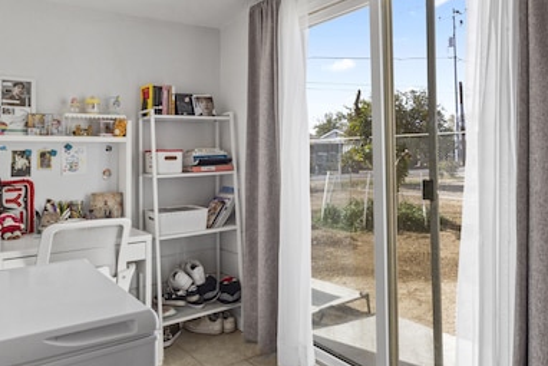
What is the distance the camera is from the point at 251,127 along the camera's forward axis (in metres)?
2.92

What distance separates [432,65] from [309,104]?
2.70ft

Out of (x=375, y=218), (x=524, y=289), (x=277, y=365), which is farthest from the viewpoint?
(x=277, y=365)

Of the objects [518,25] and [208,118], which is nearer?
[518,25]

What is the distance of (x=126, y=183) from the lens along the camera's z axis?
9.80 ft

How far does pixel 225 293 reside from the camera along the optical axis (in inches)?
126

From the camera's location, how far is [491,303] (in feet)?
4.98

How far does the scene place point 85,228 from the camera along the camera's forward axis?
2.31 metres

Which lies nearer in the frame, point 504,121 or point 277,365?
point 504,121

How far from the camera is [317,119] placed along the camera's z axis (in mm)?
2582

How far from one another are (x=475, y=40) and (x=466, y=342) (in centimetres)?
108

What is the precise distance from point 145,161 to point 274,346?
1.54 meters

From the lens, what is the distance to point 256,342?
304cm

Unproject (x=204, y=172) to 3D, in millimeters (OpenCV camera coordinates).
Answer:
(-504, -79, 3160)

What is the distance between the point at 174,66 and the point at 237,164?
2.98ft

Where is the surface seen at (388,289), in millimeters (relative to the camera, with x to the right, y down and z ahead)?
(557, 515, 2205)

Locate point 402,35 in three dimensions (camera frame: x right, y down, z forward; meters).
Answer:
(0.61, -0.71, 2.07)

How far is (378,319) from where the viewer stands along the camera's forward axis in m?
2.24

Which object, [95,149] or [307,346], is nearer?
[307,346]

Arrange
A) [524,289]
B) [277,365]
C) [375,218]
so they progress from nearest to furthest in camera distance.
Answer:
[524,289]
[375,218]
[277,365]

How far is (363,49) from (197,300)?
2.00 m

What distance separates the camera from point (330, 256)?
2.62 metres

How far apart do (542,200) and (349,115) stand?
1222 millimetres
